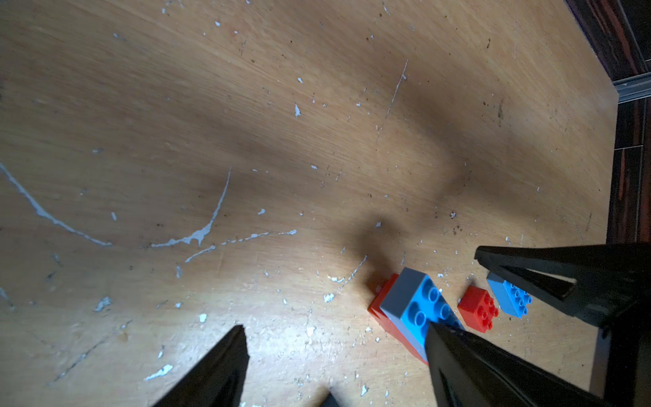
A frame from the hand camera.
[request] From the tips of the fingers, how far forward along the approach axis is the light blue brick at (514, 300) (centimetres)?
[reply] about 13.8 cm
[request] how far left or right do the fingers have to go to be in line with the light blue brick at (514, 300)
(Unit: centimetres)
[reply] right: 22.4 cm
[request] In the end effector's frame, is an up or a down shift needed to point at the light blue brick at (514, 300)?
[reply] down
